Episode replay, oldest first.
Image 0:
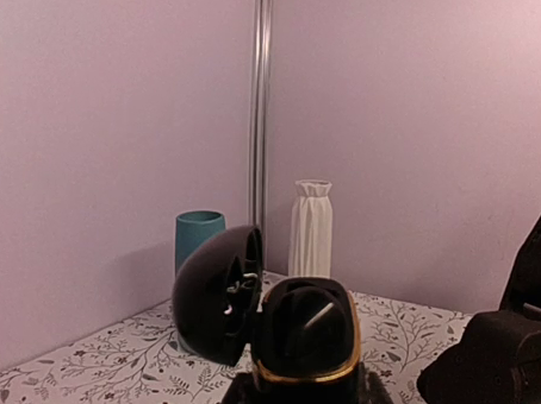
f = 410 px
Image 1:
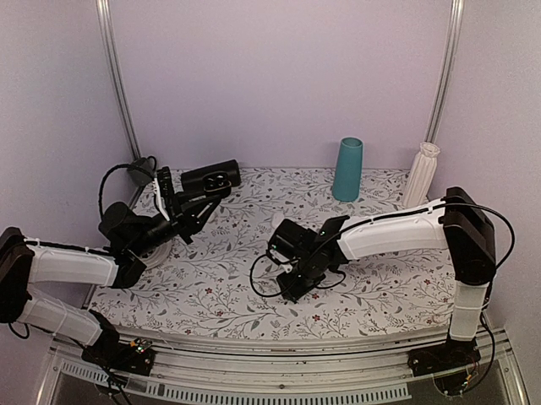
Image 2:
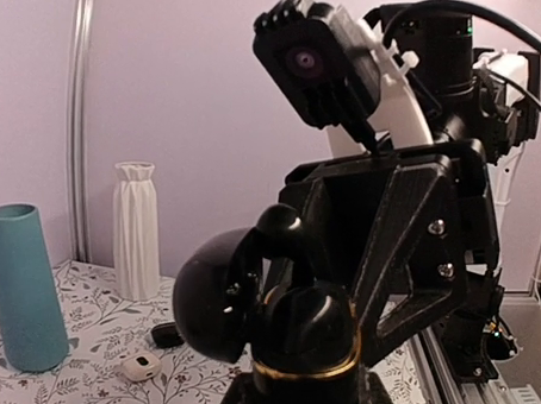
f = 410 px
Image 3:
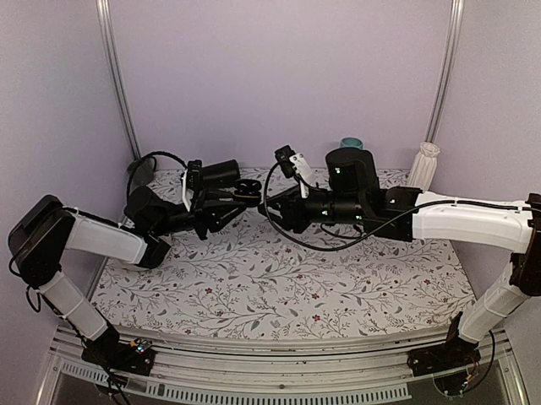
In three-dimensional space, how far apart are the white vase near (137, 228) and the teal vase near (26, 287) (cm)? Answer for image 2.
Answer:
Looks like 24.8 cm.
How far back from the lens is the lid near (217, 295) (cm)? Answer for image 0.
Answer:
Maybe 7.8 cm.
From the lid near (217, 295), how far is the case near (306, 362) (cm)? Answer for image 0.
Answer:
They're about 2.1 cm apart.
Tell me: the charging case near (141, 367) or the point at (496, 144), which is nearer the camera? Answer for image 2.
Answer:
That would be the point at (496, 144).
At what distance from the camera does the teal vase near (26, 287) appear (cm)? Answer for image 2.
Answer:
About 43.6 cm from the camera.
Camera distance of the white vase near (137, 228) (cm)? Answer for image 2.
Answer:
Its depth is about 66.3 cm.
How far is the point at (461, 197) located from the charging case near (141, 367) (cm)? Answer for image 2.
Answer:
Looks like 46.0 cm.
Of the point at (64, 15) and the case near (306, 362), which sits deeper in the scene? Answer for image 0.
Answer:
The point at (64, 15) is deeper.
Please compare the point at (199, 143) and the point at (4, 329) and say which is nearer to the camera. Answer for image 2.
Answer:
The point at (4, 329), I think.
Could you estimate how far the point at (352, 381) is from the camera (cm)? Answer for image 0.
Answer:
About 7.3 cm.
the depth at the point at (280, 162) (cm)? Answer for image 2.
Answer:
77.2 cm or so.
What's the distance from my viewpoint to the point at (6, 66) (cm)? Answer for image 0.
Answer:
Looks like 45.6 cm.
